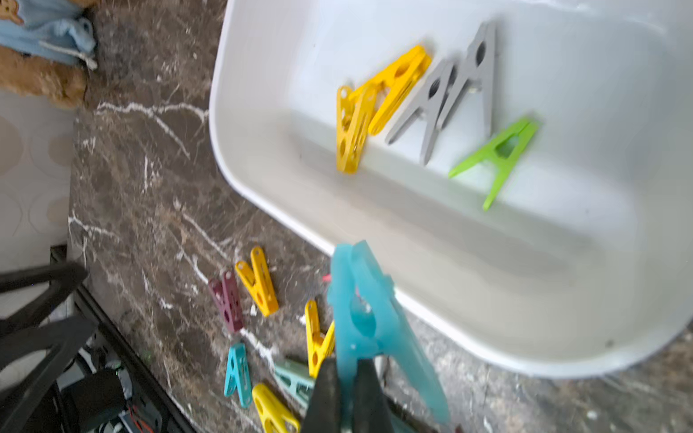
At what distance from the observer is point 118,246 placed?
42.6cm

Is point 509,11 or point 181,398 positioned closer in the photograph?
point 509,11

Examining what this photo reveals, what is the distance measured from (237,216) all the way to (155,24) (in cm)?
23.2

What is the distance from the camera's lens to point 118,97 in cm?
38.6

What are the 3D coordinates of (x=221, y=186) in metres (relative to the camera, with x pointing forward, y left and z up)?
(0.300, 0.126, 0.029)

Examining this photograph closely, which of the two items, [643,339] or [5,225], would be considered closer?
[643,339]

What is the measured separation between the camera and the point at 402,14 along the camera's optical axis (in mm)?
187

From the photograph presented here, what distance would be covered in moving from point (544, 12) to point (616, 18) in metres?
0.030

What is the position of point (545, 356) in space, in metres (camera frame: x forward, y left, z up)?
(0.116, -0.076, -0.049)

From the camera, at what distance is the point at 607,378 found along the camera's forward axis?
0.522 feet

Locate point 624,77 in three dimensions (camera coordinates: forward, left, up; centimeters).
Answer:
(13.7, -13.0, 6.1)

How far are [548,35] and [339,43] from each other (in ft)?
0.423

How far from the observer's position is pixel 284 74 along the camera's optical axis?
8.88 inches

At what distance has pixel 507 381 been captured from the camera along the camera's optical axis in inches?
7.25

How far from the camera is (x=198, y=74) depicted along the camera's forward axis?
0.300 metres

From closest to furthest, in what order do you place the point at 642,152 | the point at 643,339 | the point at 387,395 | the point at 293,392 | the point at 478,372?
the point at 643,339 → the point at 642,152 → the point at 478,372 → the point at 387,395 → the point at 293,392

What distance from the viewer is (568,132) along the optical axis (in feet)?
0.497

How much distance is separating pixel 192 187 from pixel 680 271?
1.178ft

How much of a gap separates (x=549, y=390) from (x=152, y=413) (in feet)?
1.489

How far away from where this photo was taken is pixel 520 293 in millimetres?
161

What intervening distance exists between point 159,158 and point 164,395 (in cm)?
28.5

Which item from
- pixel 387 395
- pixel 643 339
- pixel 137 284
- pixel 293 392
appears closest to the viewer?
pixel 643 339

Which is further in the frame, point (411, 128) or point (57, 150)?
point (57, 150)
